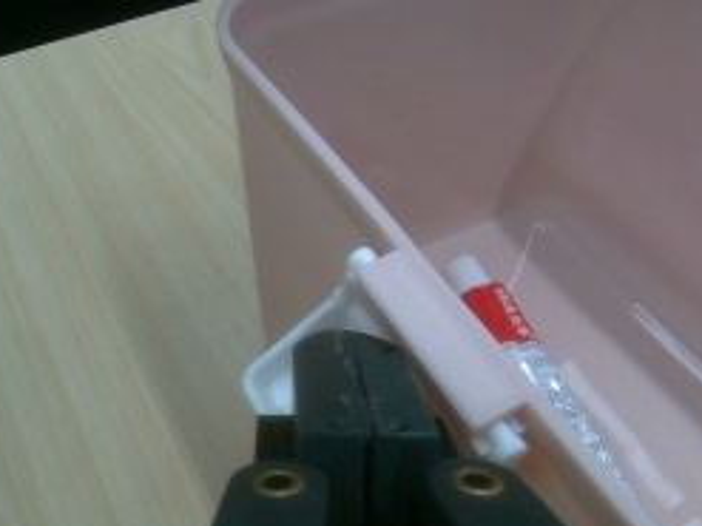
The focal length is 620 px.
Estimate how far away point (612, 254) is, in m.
0.257
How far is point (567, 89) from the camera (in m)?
0.235
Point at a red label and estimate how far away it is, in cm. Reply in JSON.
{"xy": [490, 302], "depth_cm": 22.8}
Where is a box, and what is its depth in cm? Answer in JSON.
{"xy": [632, 149], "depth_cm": 23.1}
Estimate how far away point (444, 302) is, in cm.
9.0
